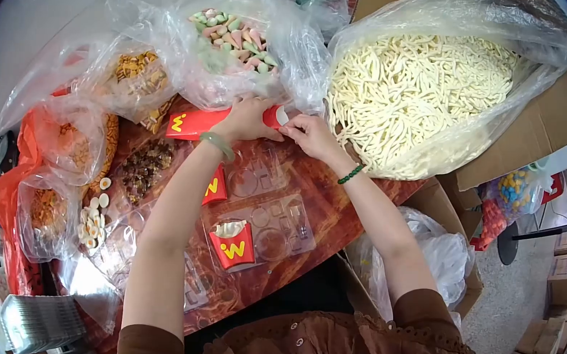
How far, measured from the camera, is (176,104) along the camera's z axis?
1.644 ft

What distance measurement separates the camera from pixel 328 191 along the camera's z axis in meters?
0.451

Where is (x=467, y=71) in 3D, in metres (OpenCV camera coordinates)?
(0.389, -0.236, 0.309)

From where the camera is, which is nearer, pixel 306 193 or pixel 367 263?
pixel 306 193

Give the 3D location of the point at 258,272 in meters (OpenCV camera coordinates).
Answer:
(-0.049, 0.183, 0.398)

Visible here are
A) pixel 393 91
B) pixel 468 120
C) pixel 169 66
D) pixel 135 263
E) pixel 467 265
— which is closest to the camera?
pixel 135 263

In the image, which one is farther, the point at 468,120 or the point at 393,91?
the point at 393,91

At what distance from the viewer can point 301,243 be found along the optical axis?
16.27 inches

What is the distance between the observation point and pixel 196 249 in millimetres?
405

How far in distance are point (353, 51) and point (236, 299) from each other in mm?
608

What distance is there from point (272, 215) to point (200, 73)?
1.048ft

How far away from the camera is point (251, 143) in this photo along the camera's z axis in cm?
45.9

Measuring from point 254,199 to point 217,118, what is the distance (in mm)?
219

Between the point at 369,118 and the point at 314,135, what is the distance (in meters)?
0.174

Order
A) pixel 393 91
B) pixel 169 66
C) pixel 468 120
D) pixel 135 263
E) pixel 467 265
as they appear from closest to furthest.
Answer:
1. pixel 135 263
2. pixel 468 120
3. pixel 169 66
4. pixel 393 91
5. pixel 467 265

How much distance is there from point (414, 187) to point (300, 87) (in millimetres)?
347

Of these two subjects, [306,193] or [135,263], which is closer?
[135,263]

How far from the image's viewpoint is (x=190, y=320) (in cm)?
35.8

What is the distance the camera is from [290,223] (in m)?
0.416

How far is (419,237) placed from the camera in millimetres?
744

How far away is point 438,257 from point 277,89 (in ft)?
2.518

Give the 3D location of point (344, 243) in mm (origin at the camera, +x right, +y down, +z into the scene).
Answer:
(125, 135, 424)

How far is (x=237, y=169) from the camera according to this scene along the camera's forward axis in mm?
444
